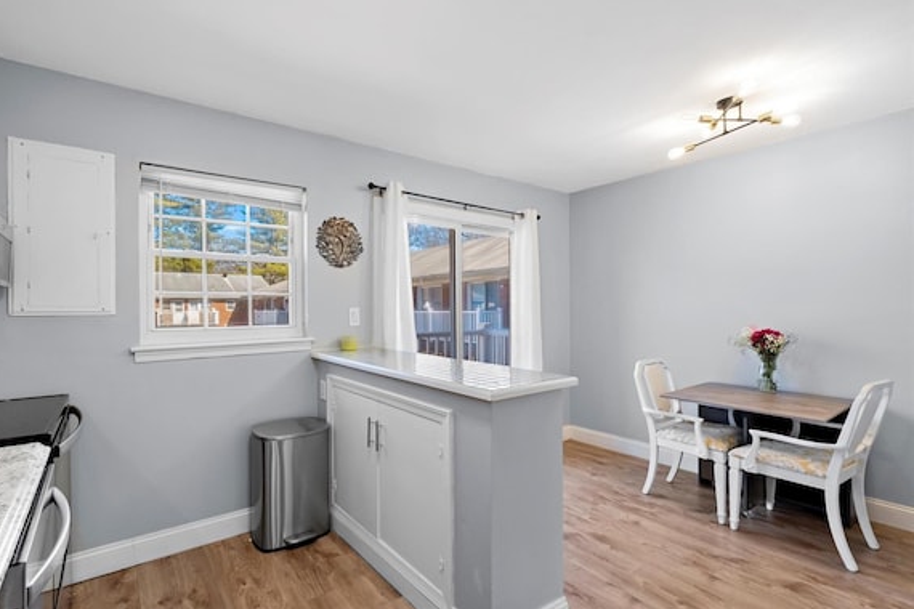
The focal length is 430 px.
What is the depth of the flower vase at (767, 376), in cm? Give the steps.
Endpoints: (767, 356), (767, 391)
Actual span: about 24.8 cm
Apparent span = 391 - 356 = 35 px
Depth = focal length * actual span / apparent span = 430 * 24.8 / 35 = 304.7 cm
